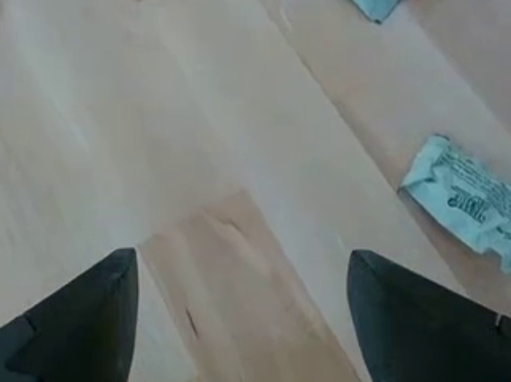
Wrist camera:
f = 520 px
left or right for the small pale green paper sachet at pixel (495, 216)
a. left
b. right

b. right

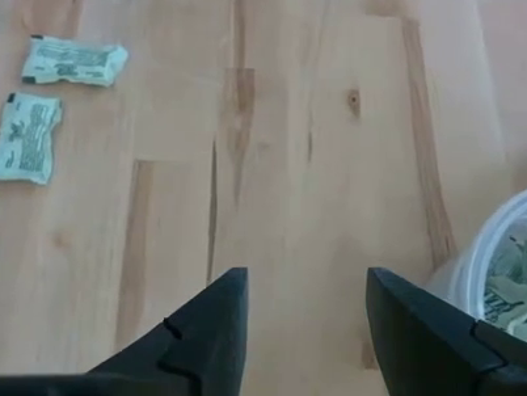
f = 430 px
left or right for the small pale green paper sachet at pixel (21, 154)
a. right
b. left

b. left

